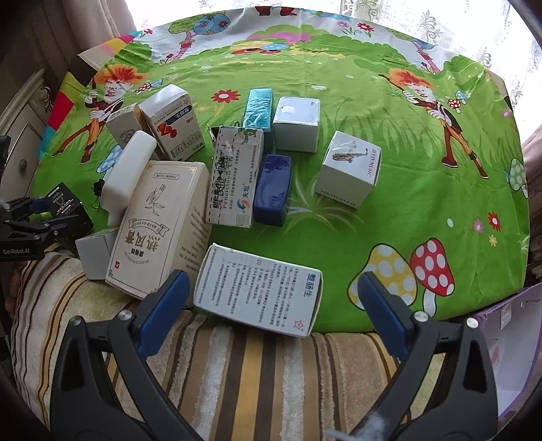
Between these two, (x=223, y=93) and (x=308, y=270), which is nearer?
(x=308, y=270)

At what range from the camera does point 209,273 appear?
4.41 inches

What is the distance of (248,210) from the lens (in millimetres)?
144

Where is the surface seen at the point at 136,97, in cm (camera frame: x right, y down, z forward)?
(-24.8, -20.4, 27.3)

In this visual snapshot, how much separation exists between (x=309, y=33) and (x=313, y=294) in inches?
20.08

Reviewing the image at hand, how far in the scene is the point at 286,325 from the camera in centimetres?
9.9

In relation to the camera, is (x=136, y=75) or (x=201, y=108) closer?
(x=201, y=108)

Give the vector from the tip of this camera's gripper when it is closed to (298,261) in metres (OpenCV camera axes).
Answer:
(0.017, 0.001, 0.025)

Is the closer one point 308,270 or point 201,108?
point 308,270

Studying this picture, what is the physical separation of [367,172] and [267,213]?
0.255ft

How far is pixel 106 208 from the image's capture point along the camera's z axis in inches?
4.63

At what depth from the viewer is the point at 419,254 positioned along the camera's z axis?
14.9cm

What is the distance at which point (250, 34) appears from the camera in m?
0.36

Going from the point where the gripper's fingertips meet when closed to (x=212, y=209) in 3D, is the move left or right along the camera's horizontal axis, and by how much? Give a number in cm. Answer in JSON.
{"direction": "left", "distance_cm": 4.5}

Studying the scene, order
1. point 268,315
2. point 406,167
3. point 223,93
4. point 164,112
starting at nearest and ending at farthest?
point 268,315, point 164,112, point 406,167, point 223,93

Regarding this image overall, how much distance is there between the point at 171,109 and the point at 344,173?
146mm

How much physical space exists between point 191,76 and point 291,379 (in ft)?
1.32

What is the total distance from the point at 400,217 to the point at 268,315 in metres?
0.14

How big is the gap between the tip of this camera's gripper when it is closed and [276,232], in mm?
40

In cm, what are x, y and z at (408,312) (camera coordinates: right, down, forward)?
(5.7, 4.3, 6.7)

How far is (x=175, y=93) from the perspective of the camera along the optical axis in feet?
0.48

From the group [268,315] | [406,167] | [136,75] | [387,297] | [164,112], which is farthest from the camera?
[136,75]

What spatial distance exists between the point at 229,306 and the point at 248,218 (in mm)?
62

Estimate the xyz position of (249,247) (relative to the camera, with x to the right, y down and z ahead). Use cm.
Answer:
(-1.9, 2.8, 16.0)

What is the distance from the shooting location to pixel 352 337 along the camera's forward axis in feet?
0.40

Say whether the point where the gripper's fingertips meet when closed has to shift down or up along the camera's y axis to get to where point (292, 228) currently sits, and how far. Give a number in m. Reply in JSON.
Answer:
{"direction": "up", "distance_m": 0.023}

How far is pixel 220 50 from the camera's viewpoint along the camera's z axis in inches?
13.08
